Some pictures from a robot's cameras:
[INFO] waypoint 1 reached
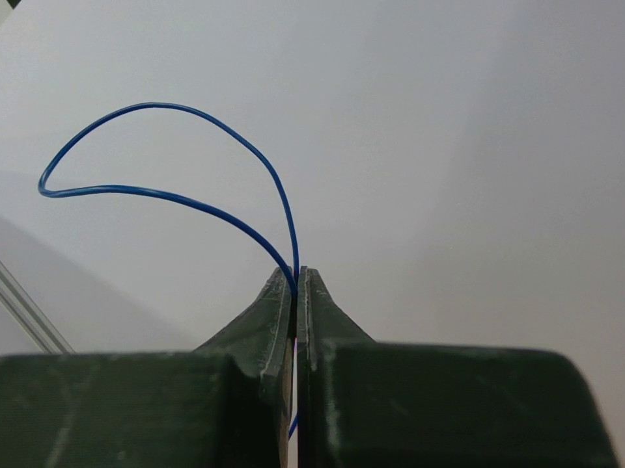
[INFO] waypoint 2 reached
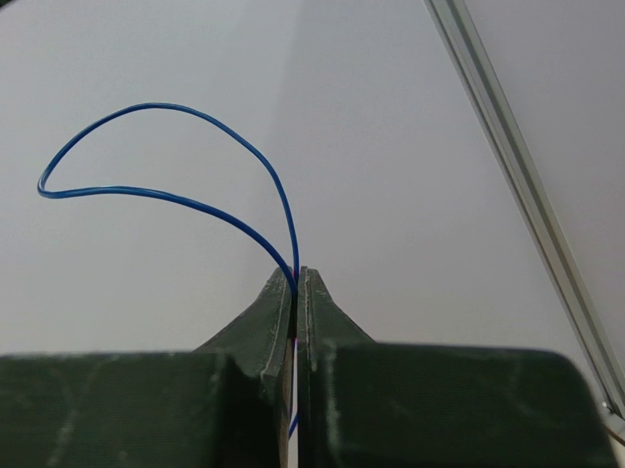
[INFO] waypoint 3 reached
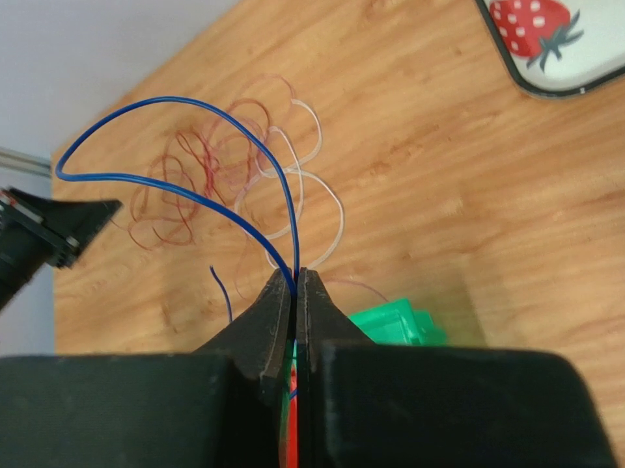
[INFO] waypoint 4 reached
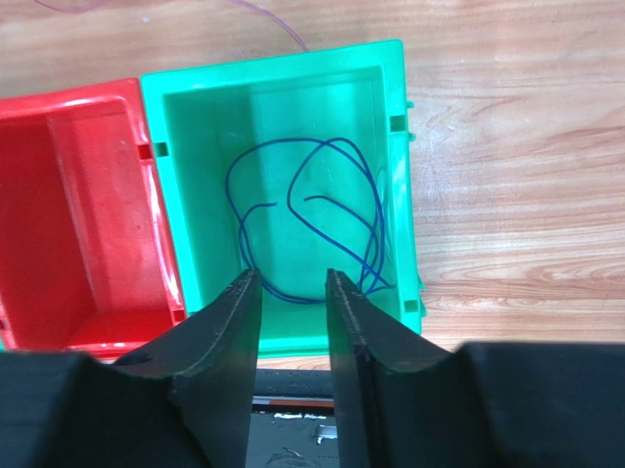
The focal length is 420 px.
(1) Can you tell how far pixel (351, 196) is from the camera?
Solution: 0.276 m.
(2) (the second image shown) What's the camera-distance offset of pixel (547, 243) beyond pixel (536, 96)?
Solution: 0.128 m.
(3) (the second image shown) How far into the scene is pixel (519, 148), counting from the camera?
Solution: 0.574 m.
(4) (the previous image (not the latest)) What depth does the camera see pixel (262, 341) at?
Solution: 0.083 m.
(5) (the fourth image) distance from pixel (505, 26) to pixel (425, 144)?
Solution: 0.078 m.
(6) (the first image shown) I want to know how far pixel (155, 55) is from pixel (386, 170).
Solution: 0.301 m.
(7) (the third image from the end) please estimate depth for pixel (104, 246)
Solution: 0.533 m.
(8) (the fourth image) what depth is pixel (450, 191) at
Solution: 0.271 m.
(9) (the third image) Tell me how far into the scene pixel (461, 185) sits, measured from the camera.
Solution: 0.404 m.
